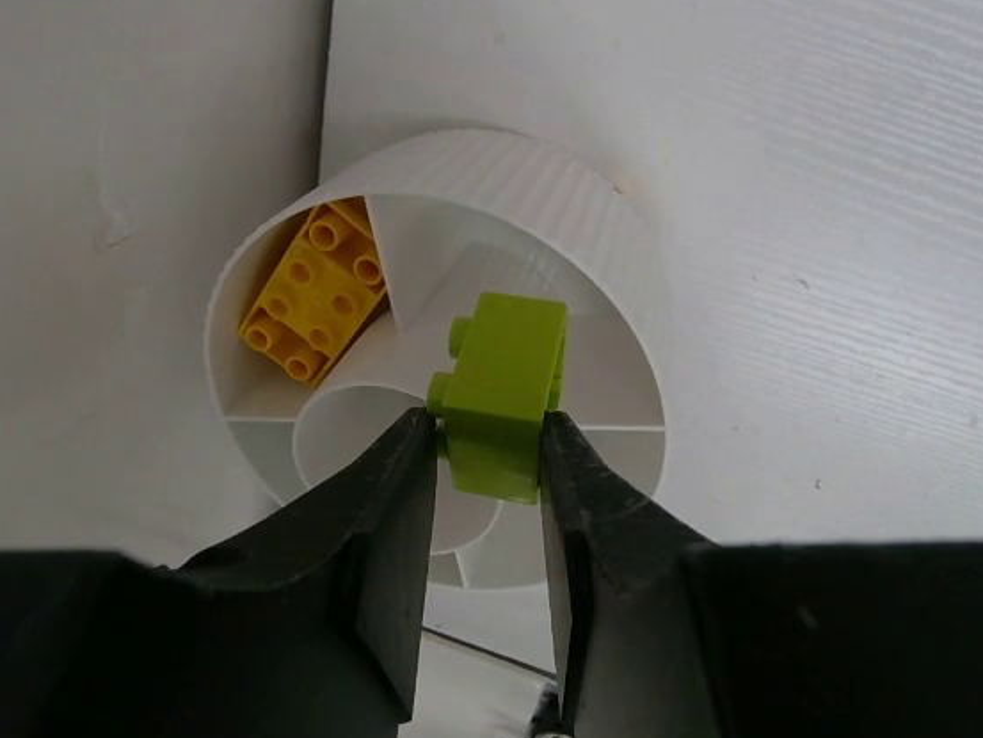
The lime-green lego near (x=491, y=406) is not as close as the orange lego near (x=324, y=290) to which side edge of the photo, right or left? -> left
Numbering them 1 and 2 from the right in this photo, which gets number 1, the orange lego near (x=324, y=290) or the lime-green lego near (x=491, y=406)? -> the lime-green lego
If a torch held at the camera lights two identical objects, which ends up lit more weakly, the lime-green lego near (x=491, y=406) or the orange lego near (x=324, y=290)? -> the orange lego
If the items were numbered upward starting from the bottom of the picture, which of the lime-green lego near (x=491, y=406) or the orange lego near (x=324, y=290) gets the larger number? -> the orange lego
